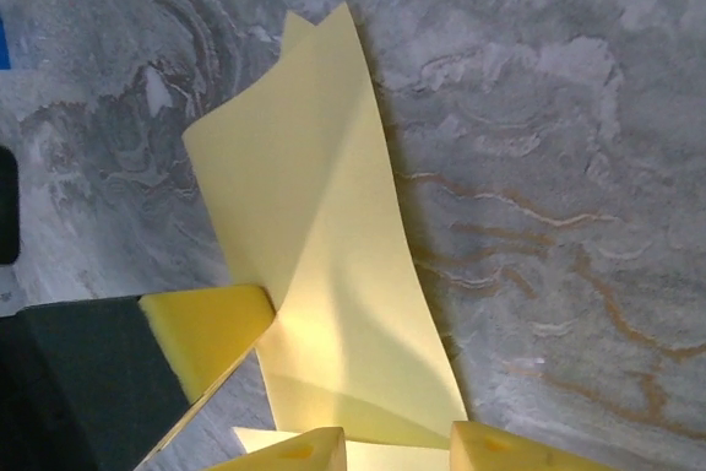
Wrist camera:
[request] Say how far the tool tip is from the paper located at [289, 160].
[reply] Straight-line range from the fingertips to the paper located at [289, 160]: 8.5cm.
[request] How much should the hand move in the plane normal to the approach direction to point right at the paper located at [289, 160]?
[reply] To line the gripper up with the paper located at [289, 160] in its own frame, it should move 3.1cm to the left and 4.1cm up.
